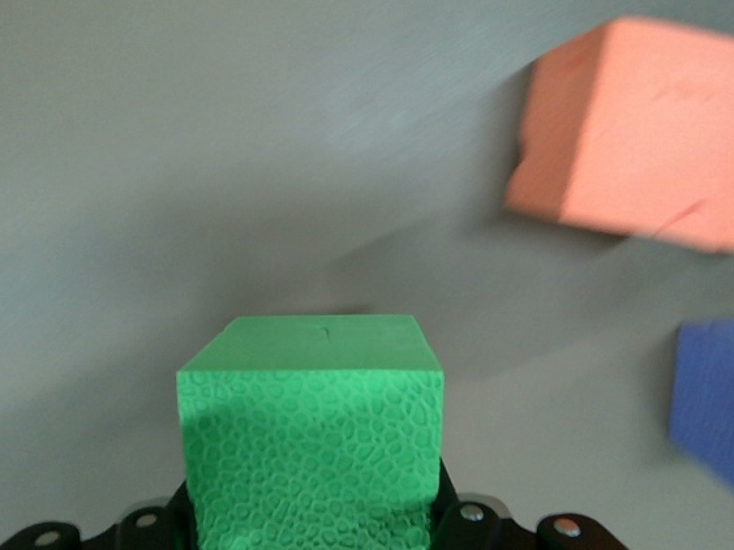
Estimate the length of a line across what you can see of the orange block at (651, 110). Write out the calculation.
Real span ≈ 6.3 cm
Edge pixels: (626, 234), (669, 22)
Span in the image = √((669 − 626)² + (234 − 22)²) = 216 px
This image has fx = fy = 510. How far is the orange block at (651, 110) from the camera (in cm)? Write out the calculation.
Depth = focal length × real span / span in the image = 510 × 6.3 / 216 = 14.9 cm
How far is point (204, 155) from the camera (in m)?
0.202
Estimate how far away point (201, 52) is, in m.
0.194
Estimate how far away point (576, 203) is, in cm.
15.7
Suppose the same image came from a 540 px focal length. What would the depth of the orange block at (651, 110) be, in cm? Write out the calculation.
Depth = focal length × real span / span in the image = 540 × 6.3 / 216 = 15.8 cm
